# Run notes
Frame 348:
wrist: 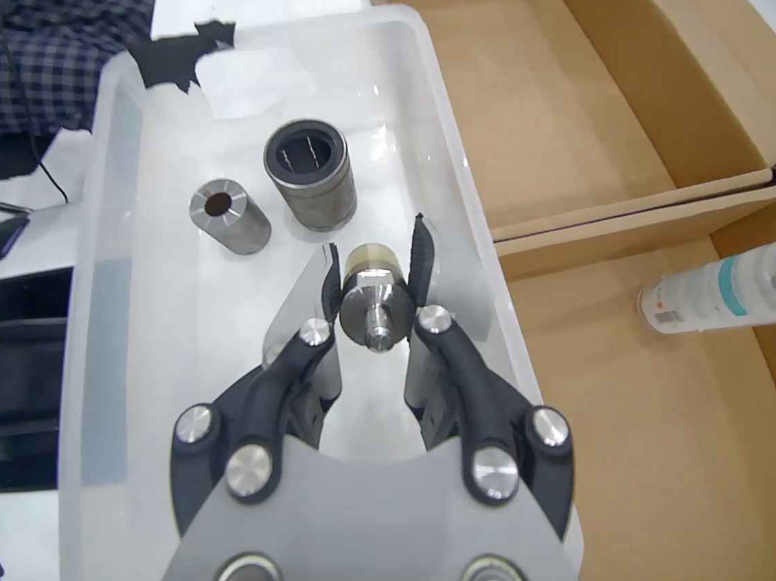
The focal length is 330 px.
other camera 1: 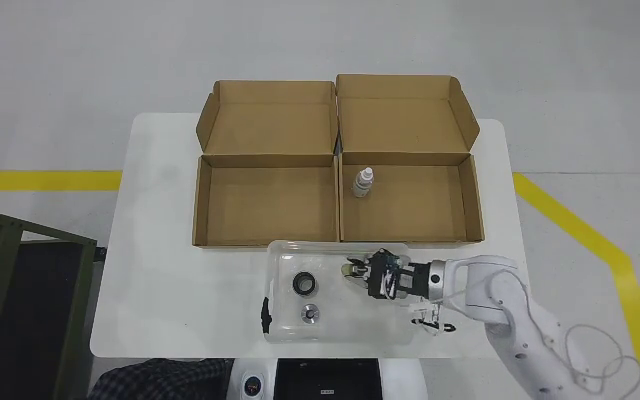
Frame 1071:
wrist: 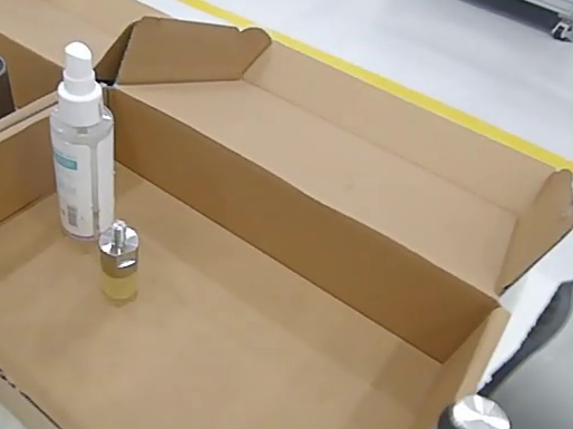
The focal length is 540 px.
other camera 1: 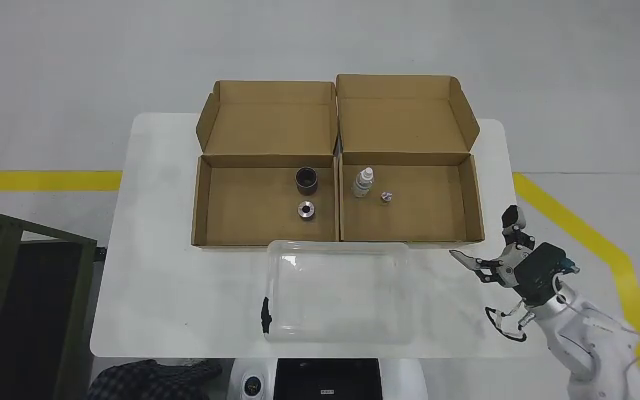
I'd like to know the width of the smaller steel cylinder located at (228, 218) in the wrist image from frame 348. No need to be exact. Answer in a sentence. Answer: I'd estimate 3 centimeters.
